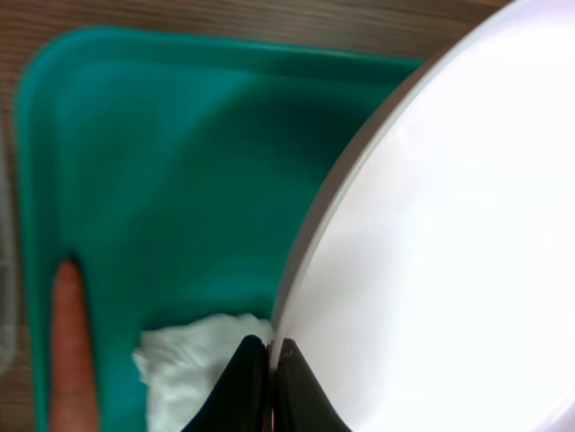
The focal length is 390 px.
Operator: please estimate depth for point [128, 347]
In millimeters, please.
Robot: 242 millimetres
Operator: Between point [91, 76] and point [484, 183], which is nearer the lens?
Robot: point [484, 183]
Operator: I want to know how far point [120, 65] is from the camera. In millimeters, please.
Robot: 205 millimetres
